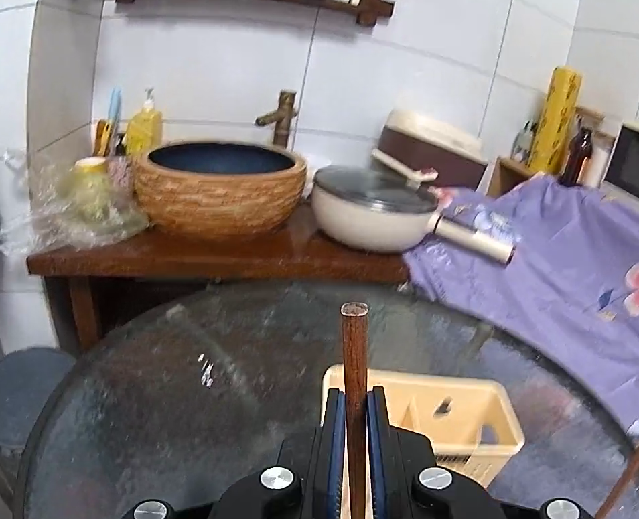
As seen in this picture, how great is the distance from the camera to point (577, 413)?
1.591 ft

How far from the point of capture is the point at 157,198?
0.747m

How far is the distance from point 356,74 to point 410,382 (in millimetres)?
1002

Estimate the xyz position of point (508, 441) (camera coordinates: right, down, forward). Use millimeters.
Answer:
(135, 130, 253)

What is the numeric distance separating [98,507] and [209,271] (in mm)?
503

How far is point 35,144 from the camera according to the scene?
2.152ft

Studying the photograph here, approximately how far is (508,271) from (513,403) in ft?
1.239

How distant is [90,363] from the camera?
1.516 ft

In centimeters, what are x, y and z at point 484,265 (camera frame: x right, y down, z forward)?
(35.1, 0.9, 82.8)

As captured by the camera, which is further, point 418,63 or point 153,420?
point 418,63

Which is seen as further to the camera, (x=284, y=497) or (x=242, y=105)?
(x=242, y=105)

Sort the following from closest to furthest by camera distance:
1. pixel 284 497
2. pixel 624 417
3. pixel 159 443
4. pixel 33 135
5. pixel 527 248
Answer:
1. pixel 284 497
2. pixel 159 443
3. pixel 624 417
4. pixel 33 135
5. pixel 527 248

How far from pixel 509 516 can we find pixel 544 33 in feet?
4.939

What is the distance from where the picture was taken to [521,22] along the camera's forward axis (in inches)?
42.07

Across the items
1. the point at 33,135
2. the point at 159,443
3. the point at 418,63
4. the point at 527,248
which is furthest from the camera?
the point at 418,63

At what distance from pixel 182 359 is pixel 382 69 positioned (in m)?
0.963

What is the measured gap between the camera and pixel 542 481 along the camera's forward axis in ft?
1.232

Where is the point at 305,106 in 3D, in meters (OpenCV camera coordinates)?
(-0.044, -0.429, 1.102)

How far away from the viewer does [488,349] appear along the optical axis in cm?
61.7

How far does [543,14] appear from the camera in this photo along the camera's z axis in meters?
1.062

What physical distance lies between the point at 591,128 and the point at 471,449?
3.736ft

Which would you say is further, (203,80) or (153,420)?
(203,80)

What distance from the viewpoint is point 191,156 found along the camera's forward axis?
0.976m
